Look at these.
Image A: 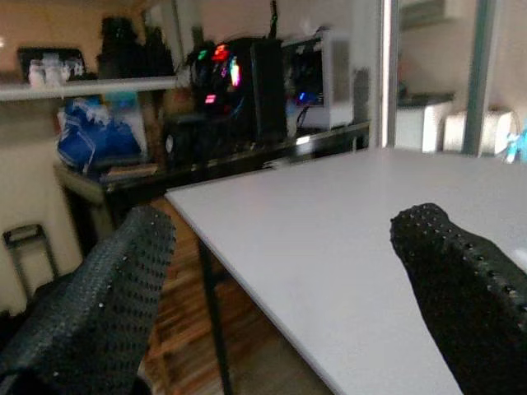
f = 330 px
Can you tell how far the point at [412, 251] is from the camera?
9.2 cm, roughly.
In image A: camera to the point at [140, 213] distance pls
Estimated at 9.0 cm.
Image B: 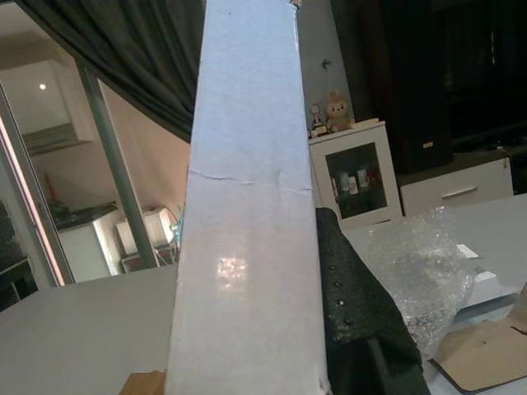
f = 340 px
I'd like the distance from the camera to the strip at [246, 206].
It's about 6.0 cm away.
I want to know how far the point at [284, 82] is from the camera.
The camera is 7.0 cm from the point at [284, 82].
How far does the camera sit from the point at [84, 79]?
Estimated at 144.8 cm.
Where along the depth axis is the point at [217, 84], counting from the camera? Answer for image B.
Close to 6.7 cm.
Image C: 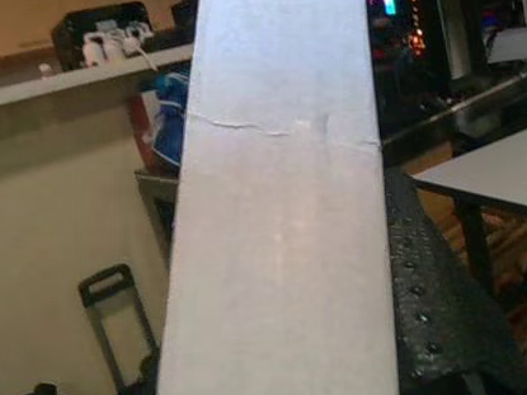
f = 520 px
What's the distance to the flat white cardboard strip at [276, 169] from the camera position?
I'd say 6.2 cm.
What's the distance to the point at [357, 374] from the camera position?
6.5 cm from the camera.
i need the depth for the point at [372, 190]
Its depth is about 6.1 cm.
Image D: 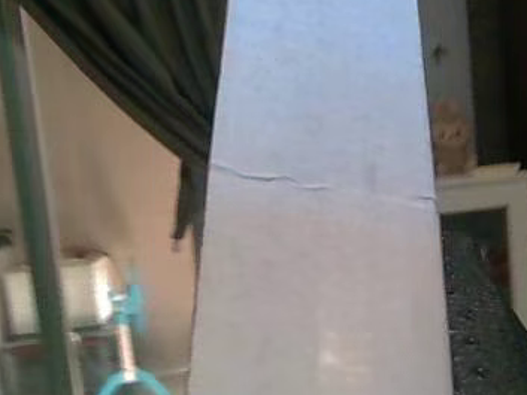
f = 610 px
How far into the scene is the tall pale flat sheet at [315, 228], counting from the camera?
The depth is 6.0 cm.
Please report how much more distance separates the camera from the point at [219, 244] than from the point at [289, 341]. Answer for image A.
Roughly 20.3 cm.
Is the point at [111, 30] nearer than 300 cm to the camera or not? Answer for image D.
Yes.
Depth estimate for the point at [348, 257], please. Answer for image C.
Roughly 6.3 cm from the viewpoint.
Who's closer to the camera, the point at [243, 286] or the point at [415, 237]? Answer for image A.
Should be the point at [415, 237].
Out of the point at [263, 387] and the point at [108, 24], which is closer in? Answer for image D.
It looks like the point at [263, 387] is nearer.
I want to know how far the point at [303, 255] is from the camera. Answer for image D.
Somewhere near 6.0 cm.
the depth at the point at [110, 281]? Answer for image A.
Depth: 6.5 cm.
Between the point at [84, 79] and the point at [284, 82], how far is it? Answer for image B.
About 165.6 cm, straight-line.
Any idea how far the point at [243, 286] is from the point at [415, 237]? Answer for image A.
Roughly 30.4 cm in a straight line.
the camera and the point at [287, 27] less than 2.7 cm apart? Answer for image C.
No.
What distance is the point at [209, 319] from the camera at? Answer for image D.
The point at [209, 319] sits about 6.2 cm away.
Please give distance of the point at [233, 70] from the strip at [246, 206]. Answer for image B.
Around 2.9 cm.
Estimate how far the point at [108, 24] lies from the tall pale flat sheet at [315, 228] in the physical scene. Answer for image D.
Best guess: 142.8 cm.
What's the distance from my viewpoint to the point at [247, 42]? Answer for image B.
Close to 7.2 cm.
